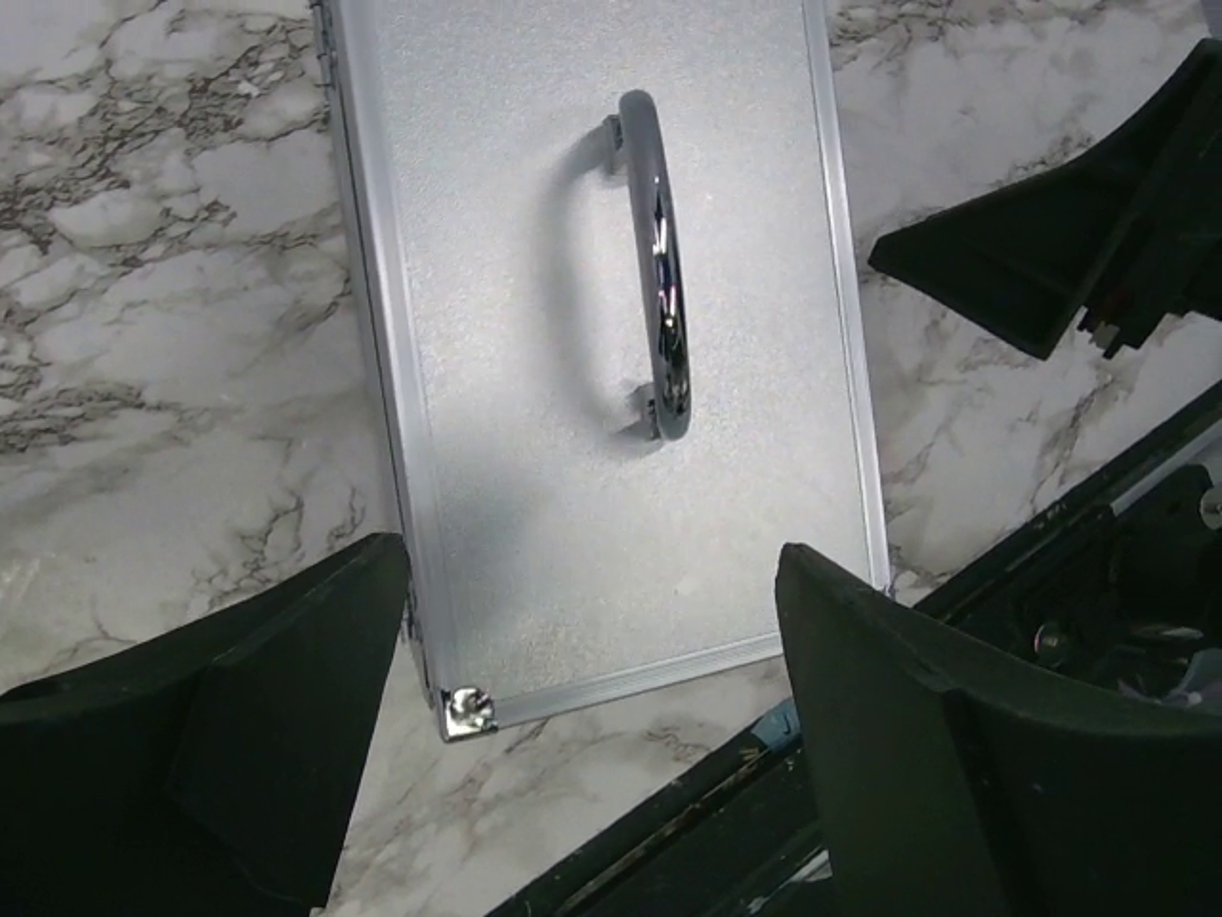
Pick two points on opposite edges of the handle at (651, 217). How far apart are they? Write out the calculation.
Real span ≈ 9.0 cm
Edges: (637, 90), (676, 437)
Span in the image = √((676 − 637)² + (437 − 90)²) = 349 px
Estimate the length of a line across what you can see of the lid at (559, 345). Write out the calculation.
Real span ≈ 15.1 cm
Edges: (377, 372), (842, 305)
Span in the image = √((842 − 377)² + (372 − 305)²) = 470 px
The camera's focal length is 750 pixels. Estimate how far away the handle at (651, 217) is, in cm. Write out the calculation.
Depth = focal length × real span / span in the image = 750 × 9.0 / 349 = 19.3 cm
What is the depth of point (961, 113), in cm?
47.0
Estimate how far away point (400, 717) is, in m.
0.36
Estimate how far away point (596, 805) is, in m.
0.39
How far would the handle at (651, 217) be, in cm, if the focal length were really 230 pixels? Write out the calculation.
Depth = focal length × real span / span in the image = 230 × 9.0 / 349 = 5.9 cm
